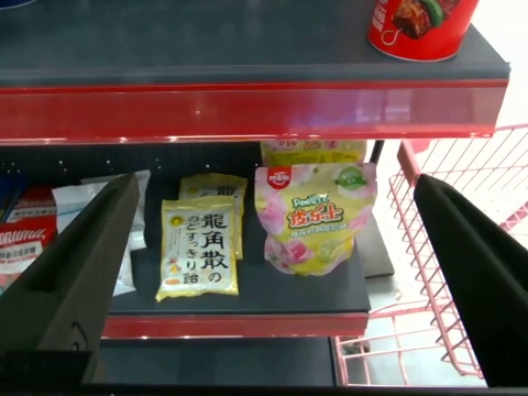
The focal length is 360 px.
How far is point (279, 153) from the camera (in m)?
0.57
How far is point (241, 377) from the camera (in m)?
0.89
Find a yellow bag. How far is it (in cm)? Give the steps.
Position in the image: (198, 260)
Edge pixels: (162, 249), (231, 246)
Span in pixels = sqrt((231 - 162)**2 + (249 - 246)**2) = 69 px
Actual span ~ 12.2 cm
Distance from the camera = focal length * actual span / span in pixels = 360 * 12.2 / 69 = 63.7 cm
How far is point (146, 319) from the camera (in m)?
0.59
